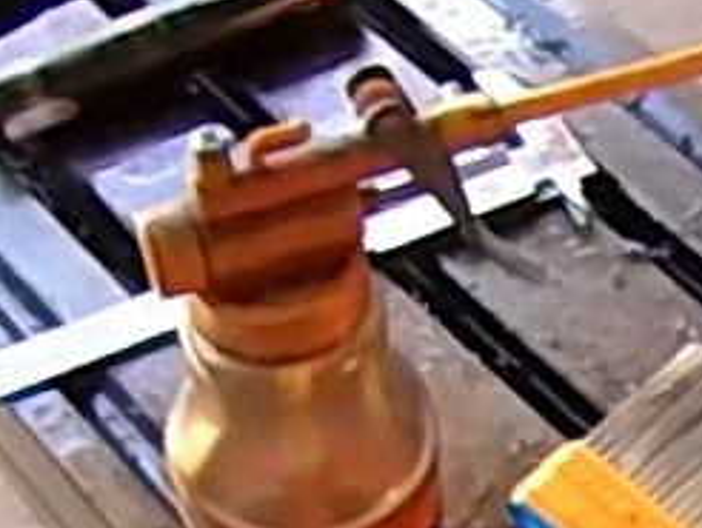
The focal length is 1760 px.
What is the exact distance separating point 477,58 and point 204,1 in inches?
3.66

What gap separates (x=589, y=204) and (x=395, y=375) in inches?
5.31

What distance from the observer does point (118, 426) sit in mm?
514

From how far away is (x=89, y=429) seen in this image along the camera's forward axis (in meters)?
0.513

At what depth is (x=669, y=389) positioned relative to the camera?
19.39 inches

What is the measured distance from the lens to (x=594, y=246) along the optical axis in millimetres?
543

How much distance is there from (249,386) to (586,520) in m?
0.104

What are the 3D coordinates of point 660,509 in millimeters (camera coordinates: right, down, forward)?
(83, 66, 466)

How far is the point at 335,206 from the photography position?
386 mm

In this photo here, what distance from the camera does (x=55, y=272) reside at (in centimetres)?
55.0

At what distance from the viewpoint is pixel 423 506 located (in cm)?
47.6

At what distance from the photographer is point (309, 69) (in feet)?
1.994

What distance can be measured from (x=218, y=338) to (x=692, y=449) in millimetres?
153

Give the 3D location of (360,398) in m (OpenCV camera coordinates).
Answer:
(0.002, 0.033, 0.434)

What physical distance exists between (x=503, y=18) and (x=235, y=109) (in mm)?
98

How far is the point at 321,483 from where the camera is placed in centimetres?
45.7

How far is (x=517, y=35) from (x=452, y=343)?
0.441 ft

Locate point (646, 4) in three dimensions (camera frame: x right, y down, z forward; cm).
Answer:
(31.7, -27.9, 189.2)
